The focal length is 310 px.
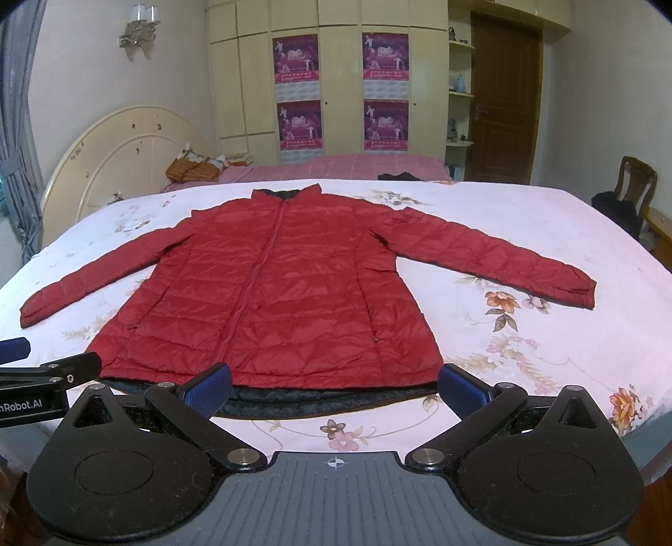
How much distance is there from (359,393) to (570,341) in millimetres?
292

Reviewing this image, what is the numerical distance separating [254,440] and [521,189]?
0.964 metres

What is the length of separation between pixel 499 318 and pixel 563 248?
0.322 m

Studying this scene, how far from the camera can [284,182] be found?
0.866 meters

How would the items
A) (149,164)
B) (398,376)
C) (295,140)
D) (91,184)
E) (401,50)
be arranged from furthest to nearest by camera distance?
1. (295,140)
2. (401,50)
3. (149,164)
4. (91,184)
5. (398,376)

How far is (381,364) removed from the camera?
0.327 meters

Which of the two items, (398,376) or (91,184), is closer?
(398,376)

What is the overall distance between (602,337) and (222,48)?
121.26 inches

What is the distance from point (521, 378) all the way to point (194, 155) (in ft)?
8.014

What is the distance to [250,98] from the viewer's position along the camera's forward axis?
230.8 cm

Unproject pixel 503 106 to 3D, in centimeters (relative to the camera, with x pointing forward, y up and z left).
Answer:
(246.9, 190.1, -164.8)

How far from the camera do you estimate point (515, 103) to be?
7.961 feet

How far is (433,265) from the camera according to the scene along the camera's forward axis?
0.498 meters

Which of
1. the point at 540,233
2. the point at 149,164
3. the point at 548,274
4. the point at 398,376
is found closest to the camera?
the point at 398,376

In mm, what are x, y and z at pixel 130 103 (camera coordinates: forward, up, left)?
(1340, 1149, 1253)

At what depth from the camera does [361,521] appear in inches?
1.85

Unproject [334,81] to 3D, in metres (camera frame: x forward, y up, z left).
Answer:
(2.198, 1.765, 0.037)

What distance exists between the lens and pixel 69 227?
1023 millimetres

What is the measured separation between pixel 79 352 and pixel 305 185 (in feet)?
2.308

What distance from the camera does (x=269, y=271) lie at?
1.560 ft

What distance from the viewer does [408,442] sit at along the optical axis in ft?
0.855

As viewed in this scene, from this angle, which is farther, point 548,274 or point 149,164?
point 149,164

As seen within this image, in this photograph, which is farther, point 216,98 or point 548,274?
point 216,98
